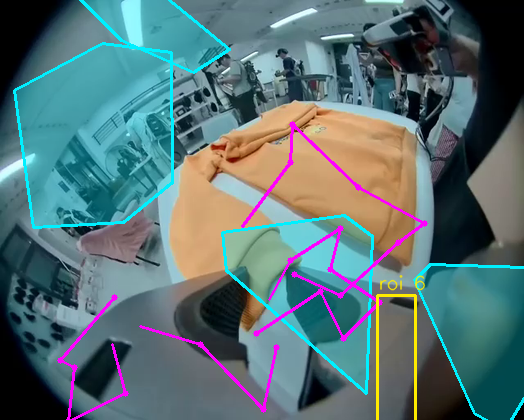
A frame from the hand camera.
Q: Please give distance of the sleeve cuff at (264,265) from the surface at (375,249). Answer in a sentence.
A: It comes to 11.0 centimetres.
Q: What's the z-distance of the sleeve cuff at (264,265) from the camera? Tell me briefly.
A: Close to 10.7 centimetres.
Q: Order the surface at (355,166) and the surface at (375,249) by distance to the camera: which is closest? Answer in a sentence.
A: That would be the surface at (375,249).
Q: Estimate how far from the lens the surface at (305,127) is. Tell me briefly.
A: 28.6 centimetres, roughly.
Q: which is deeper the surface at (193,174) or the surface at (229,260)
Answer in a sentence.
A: The surface at (193,174) is farther.
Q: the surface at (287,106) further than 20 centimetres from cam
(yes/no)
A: yes
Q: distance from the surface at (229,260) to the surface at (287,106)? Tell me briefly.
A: roughly 52.1 centimetres
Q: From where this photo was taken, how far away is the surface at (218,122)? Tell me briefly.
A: Maybe 194.4 centimetres.
